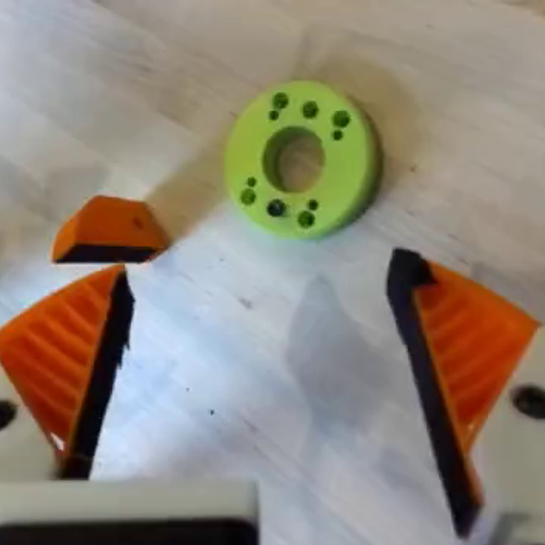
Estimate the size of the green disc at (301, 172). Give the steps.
Physical size ≈ 9.0 cm
Endpoints: (301, 82), (301, 237)
Apparent size = 237 - 82 = 155 px
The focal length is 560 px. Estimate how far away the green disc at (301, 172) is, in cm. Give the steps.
Depth = focal length × physical size / apparent size = 560 × 9.0 / 155 = 32.5 cm
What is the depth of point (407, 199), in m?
0.317
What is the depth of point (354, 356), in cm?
32.5
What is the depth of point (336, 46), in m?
0.340
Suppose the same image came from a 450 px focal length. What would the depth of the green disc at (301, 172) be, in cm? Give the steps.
Depth = focal length × physical size / apparent size = 450 × 9.0 / 155 = 26.1 cm
